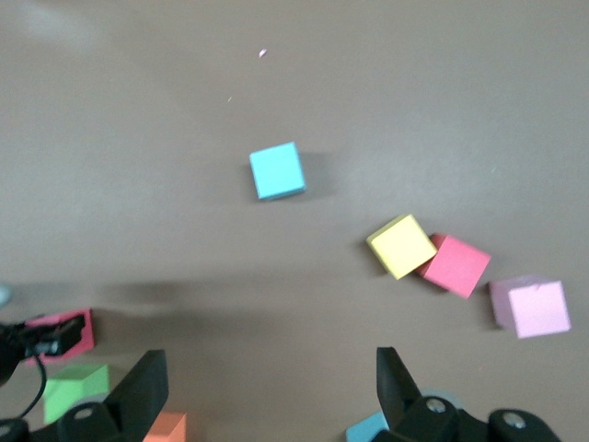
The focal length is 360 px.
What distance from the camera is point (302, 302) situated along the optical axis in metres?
0.52

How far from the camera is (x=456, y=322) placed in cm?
49.5

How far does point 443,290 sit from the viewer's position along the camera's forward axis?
0.50m

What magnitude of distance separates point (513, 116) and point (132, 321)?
628 millimetres

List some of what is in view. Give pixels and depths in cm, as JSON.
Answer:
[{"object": "green block", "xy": [76, 391], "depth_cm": 48.9}]

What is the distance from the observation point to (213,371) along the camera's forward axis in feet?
1.74

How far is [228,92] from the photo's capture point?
52.6cm

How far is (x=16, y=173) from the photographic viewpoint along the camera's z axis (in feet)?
1.84

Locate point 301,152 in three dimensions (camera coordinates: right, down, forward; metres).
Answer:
(0.007, -0.101, 0.516)

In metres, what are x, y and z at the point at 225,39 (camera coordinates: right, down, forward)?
(-0.106, -0.272, 0.526)

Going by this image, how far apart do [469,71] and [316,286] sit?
0.37 metres

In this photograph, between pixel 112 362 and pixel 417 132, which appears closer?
pixel 417 132

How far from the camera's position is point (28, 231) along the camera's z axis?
0.56m

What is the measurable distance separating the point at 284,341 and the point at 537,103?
0.48 metres

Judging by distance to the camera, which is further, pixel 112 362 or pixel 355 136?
pixel 112 362

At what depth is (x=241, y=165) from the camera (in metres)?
0.53

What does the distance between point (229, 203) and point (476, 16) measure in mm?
435

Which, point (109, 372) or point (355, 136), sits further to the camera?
point (109, 372)
